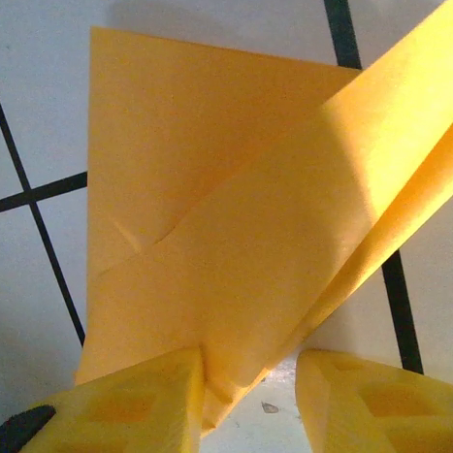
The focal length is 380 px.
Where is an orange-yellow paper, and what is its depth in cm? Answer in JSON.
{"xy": [257, 181], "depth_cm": 7.8}
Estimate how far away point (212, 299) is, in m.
0.091
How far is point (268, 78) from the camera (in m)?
0.074
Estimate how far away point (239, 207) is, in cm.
8.2
